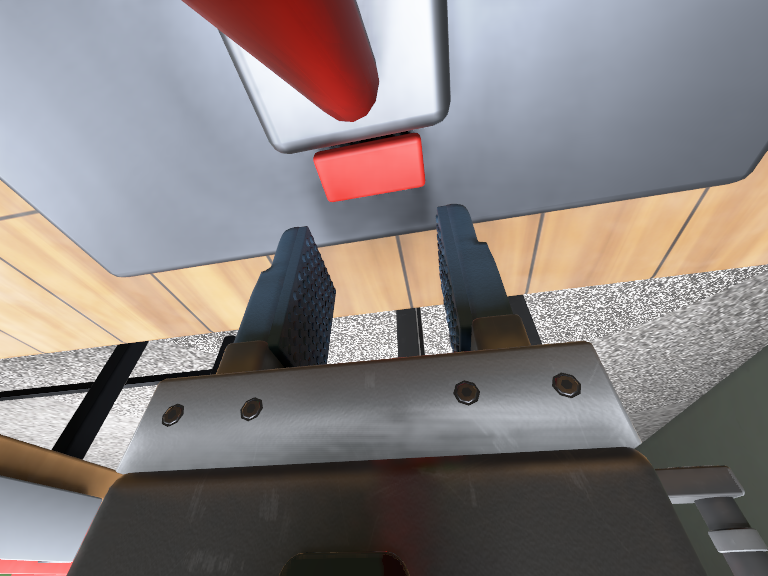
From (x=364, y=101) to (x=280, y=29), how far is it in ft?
0.159

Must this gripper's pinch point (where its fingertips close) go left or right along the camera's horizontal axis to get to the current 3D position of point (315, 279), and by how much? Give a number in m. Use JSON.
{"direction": "left", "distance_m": 0.024}

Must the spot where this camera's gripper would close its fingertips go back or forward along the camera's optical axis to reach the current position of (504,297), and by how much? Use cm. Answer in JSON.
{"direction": "back", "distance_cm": 4.8}

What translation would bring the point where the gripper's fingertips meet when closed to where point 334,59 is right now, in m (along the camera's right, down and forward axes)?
(-0.007, -0.025, -0.075)

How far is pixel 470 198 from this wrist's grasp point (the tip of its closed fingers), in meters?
0.049

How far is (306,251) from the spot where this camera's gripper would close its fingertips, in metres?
0.030

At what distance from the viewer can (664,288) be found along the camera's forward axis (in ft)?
4.685

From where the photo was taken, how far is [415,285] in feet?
0.806

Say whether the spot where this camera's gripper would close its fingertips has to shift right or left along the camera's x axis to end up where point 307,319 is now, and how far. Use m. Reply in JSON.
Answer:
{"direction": "left", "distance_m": 0.024}

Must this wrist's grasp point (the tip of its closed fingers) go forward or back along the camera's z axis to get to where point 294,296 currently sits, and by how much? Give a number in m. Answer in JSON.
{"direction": "back", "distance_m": 0.032}

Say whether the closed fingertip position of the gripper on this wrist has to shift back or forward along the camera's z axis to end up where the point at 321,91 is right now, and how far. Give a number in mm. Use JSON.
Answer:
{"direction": "back", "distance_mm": 65}

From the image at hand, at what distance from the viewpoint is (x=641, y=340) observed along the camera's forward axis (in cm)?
174.0

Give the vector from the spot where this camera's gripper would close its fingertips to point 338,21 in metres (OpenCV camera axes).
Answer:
(-0.005, -0.026, -0.083)

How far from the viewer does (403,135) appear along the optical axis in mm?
115

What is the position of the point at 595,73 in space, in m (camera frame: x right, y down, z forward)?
(0.071, -0.072, 0.109)

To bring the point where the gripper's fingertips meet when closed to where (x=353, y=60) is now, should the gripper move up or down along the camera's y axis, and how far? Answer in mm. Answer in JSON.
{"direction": "up", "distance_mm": 30}

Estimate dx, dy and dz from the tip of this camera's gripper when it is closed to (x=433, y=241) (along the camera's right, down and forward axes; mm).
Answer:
(34, -17, 83)

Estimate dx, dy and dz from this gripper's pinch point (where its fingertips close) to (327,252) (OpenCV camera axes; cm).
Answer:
(-3.7, -1.0, 9.0)
